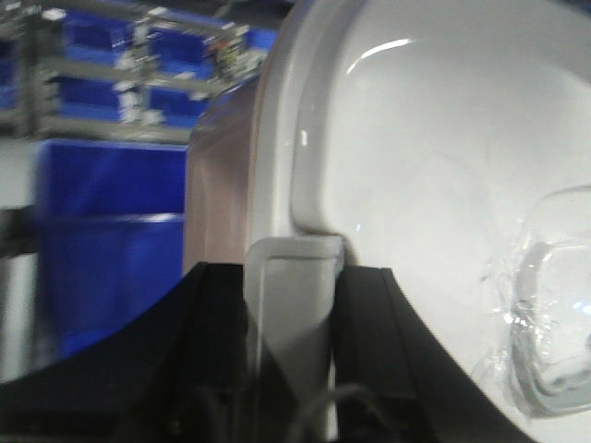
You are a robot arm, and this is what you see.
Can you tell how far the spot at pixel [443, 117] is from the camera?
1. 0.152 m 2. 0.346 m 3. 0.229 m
1
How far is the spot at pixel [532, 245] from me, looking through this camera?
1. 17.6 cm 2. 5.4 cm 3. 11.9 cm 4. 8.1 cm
1
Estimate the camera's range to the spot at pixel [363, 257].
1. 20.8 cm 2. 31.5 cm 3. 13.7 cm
3
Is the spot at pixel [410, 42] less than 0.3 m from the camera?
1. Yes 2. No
1
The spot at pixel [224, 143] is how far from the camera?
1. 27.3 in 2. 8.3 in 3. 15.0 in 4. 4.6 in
2
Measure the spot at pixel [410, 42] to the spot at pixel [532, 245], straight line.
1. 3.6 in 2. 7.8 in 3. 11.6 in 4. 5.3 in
1
